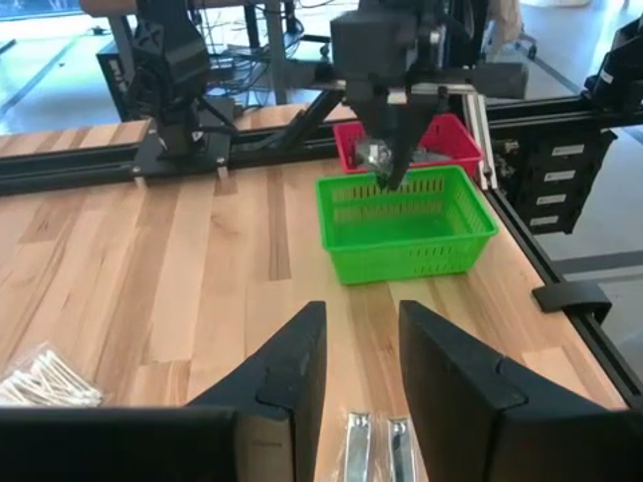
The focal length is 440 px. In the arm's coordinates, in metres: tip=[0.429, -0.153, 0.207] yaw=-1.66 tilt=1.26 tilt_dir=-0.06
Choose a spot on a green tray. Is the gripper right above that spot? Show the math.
Green tray: at (369, 232)
Going straight down, the gripper lands: below the picture
Gap right in the picture: about 0.018 m
Gap up in the picture: about 0.305 m
Picture right, in the arm's axes = (cos(yaw), sin(yaw)) = (cos(-1.66), sin(-1.66)) = (-0.089, -0.996)
Picture up, in the arm's axes = (-sin(yaw), cos(yaw)) = (0.996, -0.089)
Move = gap right * picture right + gap up * picture up = 0.018 * (-0.089, -0.996) + 0.305 * (0.996, -0.089) = (0.302, -0.045) m
New position = tip + move = (0.429, -0.153) + (0.302, -0.045) = (0.731, -0.198) m
Distance to move = sqrt(0.302^2 + (-0.045)^2) = 0.305 m
Lined up (within 0.02 m)? 0.305 >= 0.02, so no
